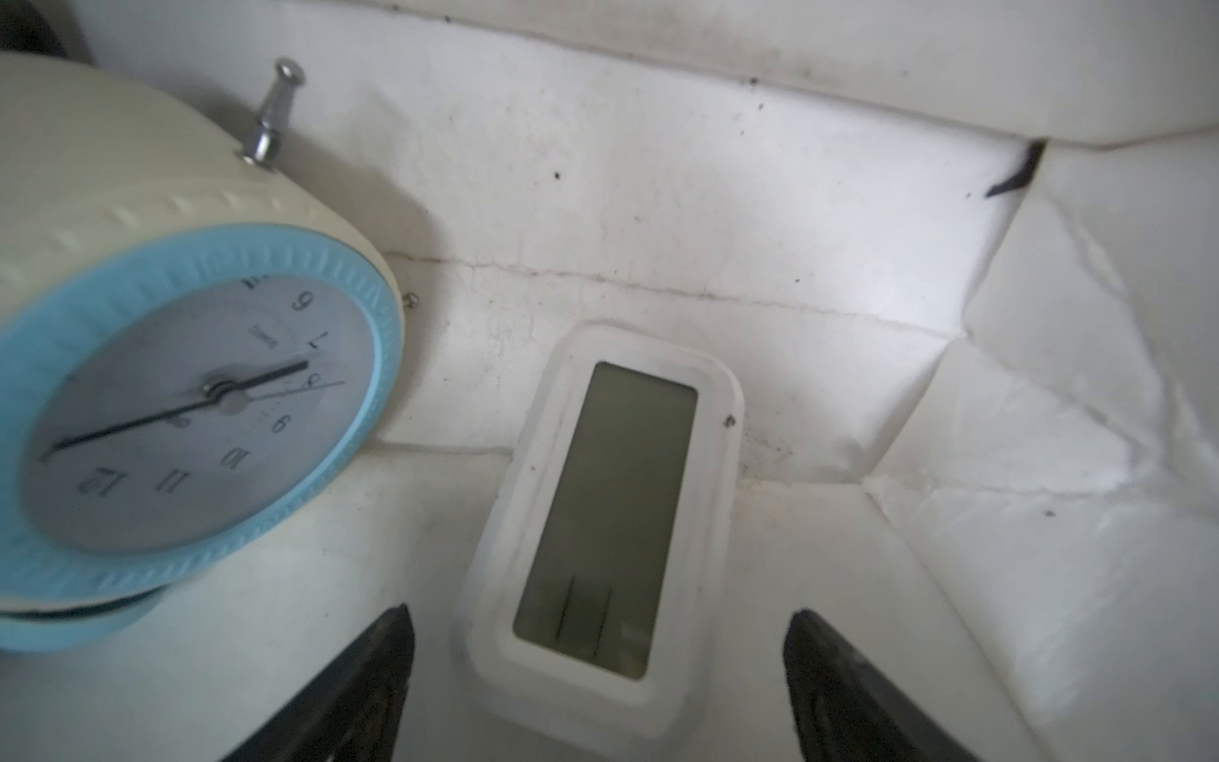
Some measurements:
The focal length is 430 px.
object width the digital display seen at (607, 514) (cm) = 2.8
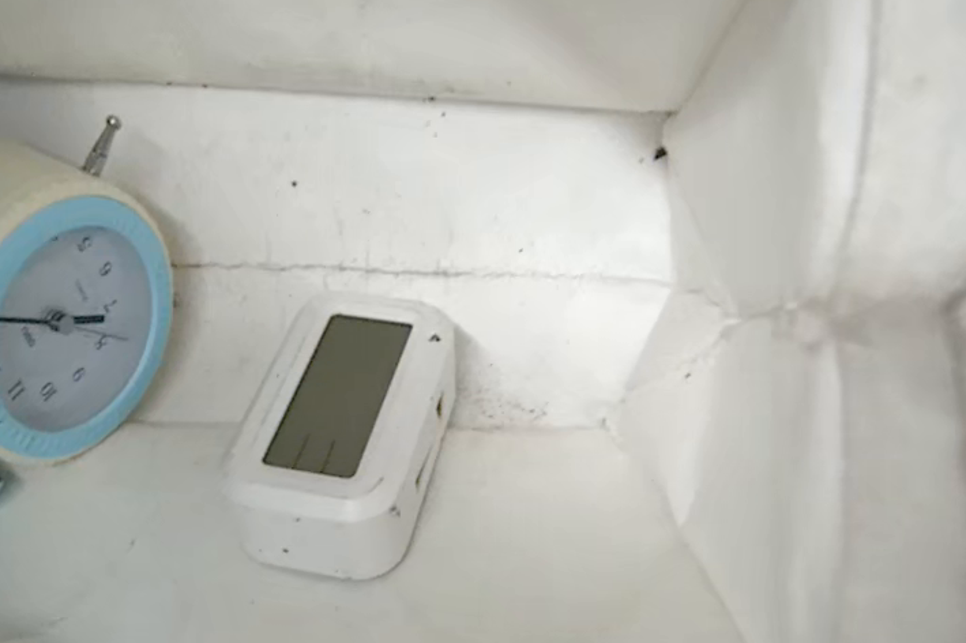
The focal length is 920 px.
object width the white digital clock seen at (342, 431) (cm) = 5.7
